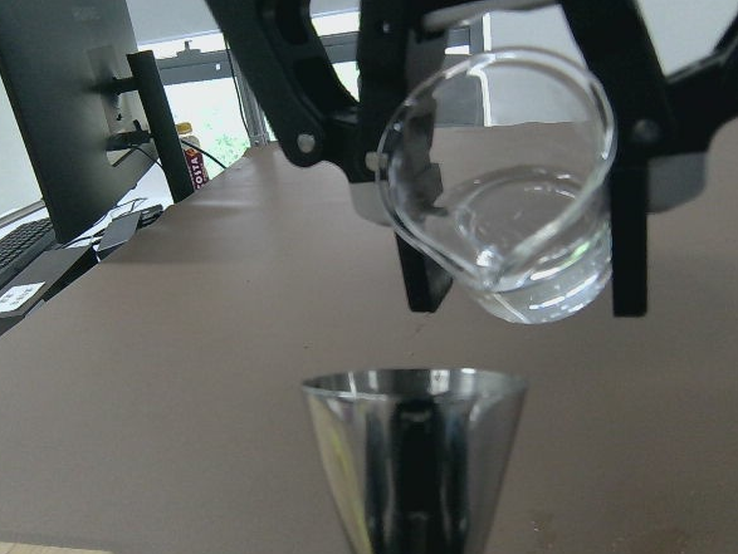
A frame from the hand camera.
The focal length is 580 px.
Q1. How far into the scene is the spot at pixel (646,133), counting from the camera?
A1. I'd say 0.118 metres.

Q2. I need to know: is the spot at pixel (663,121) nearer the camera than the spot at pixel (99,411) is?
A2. Yep.

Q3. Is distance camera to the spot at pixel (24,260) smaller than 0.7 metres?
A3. Nope.

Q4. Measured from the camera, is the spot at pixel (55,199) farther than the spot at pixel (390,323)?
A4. Yep.

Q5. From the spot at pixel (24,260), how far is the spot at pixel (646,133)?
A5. It's about 1.148 metres.

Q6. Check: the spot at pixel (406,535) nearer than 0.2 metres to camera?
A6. Yep.

